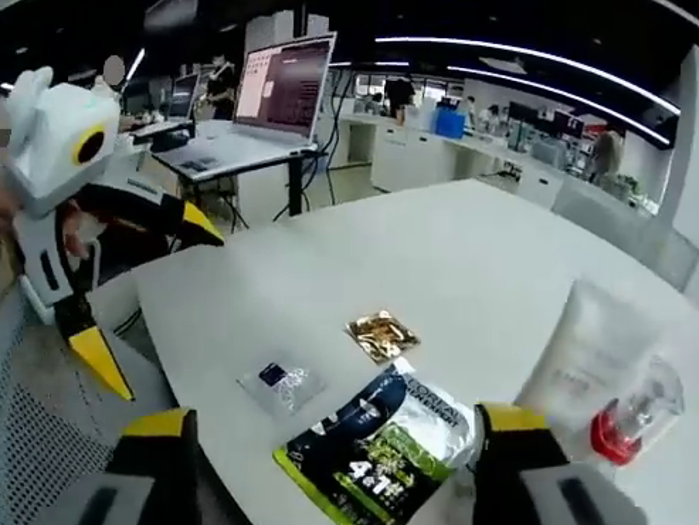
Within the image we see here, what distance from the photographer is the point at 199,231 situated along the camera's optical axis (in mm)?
227

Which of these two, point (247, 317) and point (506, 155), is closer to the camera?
point (247, 317)

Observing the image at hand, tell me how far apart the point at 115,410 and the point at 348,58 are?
237.31 inches

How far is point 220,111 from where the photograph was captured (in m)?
2.663

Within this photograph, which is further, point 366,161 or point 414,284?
point 366,161

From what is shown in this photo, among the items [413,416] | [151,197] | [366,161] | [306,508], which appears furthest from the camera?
[366,161]

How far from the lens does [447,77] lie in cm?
464.4

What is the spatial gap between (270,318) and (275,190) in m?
2.073

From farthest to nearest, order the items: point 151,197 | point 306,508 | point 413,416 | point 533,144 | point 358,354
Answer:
point 533,144
point 358,354
point 413,416
point 151,197
point 306,508

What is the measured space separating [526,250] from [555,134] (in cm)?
456.5

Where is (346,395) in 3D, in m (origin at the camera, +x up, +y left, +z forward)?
(-0.121, 0.002, 0.255)

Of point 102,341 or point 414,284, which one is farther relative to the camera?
point 414,284

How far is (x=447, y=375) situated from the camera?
0.282 meters

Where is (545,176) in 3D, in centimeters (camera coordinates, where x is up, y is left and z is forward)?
(66.5, -147.5, 184.0)

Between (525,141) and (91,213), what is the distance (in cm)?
501.4

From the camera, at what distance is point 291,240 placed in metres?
0.499

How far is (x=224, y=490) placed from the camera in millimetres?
165

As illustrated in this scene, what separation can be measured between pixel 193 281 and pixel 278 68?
509mm

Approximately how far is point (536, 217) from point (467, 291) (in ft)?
1.938

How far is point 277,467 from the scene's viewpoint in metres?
0.186

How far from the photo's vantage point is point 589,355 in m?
0.100

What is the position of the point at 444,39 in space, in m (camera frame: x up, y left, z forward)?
(3.661, -1.572, 3.686)

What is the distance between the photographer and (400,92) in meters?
3.677
